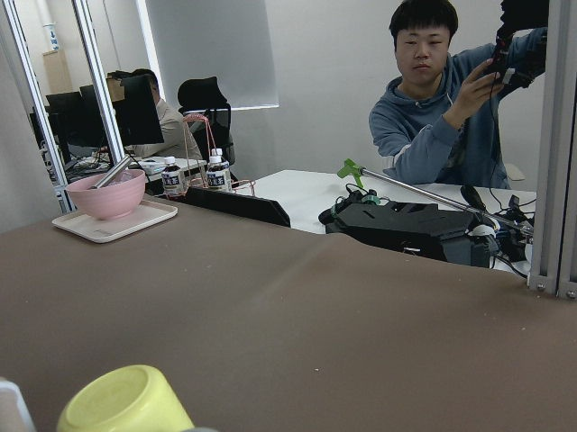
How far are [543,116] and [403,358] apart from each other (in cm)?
31.2

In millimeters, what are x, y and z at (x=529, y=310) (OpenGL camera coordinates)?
(288, -116, -499)

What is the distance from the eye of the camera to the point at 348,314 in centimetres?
54.4

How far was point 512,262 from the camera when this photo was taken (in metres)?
0.805

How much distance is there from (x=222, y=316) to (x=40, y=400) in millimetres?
228

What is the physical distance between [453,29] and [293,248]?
43.06 inches

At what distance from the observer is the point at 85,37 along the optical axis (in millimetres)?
1169

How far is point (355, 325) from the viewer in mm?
521

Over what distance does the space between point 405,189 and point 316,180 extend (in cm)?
39.4

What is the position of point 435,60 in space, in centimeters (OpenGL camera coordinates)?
(49.0, 51.7, -139.5)

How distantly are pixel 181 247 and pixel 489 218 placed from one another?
2.021ft

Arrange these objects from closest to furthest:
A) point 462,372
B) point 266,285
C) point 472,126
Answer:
point 462,372 → point 266,285 → point 472,126

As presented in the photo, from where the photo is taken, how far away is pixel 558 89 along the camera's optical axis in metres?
0.446

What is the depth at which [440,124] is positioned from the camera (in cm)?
125.5

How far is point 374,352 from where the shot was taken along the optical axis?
467 millimetres

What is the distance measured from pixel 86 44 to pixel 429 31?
41.37 inches

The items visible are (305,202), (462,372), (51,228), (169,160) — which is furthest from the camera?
(305,202)

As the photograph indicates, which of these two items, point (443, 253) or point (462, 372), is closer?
point (462, 372)

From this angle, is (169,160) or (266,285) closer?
(266,285)

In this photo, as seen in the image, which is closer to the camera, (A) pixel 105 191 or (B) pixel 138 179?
(A) pixel 105 191

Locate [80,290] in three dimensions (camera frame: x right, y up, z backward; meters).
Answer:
(-0.356, -0.129, -0.710)

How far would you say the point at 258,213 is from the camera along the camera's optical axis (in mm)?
936

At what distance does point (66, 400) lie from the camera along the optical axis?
1.500ft
